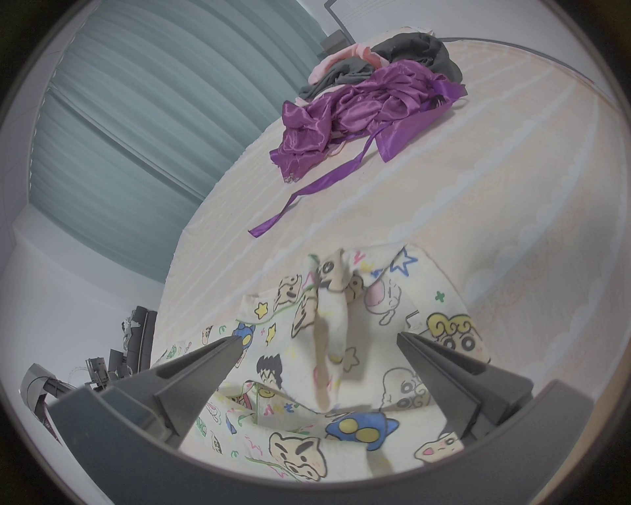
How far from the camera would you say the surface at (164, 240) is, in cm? 155.1cm.
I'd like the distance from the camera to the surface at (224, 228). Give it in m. 0.463m.
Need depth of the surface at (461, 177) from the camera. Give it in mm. 126mm.
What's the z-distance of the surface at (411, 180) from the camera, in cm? 16.1cm.
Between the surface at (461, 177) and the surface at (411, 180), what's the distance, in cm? 5.3cm.
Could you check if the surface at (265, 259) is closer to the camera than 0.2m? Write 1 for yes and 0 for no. 0
